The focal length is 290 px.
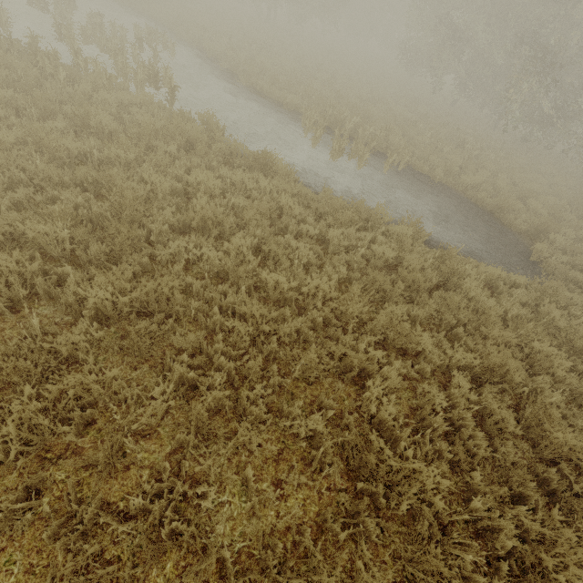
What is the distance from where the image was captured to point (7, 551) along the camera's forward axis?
2391 mm

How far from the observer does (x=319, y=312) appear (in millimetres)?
4621

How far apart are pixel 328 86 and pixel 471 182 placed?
9.18m

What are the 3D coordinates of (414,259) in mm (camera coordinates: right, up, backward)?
(2666, 699, -6297)

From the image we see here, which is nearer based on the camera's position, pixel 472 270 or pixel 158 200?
pixel 158 200

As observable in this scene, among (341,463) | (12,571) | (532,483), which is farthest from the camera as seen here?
(532,483)

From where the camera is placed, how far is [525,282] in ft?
23.4

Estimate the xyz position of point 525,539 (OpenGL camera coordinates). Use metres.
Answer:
(2.65, -2.81, -3.30)

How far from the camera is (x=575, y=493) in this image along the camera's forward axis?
394 centimetres

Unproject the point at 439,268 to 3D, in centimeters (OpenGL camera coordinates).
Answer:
(323, 51, -637)

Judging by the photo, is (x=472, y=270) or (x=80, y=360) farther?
(x=472, y=270)

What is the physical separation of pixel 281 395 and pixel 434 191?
1012 centimetres

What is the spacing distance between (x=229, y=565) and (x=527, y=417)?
464 centimetres

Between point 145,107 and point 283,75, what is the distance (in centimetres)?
1046

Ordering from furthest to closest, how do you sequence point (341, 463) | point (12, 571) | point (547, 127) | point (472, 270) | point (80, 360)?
point (547, 127), point (472, 270), point (341, 463), point (80, 360), point (12, 571)

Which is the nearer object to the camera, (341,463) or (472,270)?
(341,463)

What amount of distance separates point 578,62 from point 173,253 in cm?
2233

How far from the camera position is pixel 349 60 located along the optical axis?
26.4 metres

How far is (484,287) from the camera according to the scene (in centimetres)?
712

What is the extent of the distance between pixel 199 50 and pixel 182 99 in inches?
318

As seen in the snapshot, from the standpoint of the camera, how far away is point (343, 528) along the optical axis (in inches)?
122

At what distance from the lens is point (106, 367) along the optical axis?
3555 millimetres

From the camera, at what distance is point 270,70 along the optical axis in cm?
1572
